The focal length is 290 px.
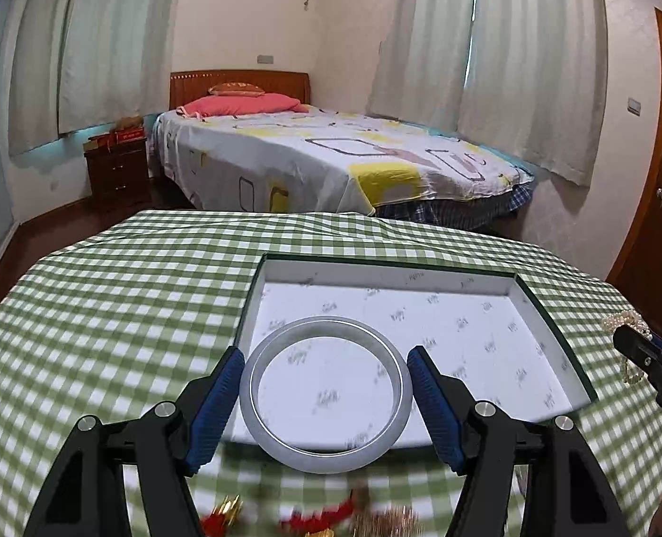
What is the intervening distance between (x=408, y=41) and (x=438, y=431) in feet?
7.485

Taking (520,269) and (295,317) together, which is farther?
(520,269)

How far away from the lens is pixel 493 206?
1.108 metres

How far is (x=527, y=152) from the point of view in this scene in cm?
127.1

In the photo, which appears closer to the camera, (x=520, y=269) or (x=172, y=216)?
(x=520, y=269)

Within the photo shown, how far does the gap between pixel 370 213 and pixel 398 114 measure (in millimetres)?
1682

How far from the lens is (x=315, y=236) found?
1.365ft

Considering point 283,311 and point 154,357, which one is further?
point 283,311

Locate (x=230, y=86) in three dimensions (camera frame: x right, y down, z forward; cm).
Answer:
(-75.0, -138.5, 180.6)

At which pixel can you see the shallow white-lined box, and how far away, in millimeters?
(559, 337), 244 millimeters

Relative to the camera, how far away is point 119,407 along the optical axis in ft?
0.557

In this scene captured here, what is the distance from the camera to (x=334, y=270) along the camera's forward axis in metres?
0.326

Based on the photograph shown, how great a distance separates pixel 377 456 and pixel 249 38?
2.898 meters

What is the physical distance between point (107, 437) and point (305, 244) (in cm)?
35.9

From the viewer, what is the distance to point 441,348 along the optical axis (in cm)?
26.6

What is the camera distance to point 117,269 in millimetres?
318

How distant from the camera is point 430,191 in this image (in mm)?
698

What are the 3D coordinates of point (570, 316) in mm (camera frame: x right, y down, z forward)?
(365, 69, 328)
